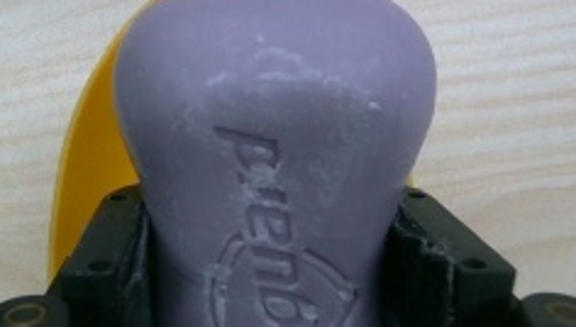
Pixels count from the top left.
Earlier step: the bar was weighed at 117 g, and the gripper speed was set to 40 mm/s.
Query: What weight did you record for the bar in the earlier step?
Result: 117 g
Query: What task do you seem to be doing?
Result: Gripping a bar of soap
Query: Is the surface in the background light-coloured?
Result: Yes, it's light-coloured.
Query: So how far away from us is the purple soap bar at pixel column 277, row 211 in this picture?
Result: Roughly 7.1 centimetres.
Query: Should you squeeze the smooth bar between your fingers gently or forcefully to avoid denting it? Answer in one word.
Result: Gently
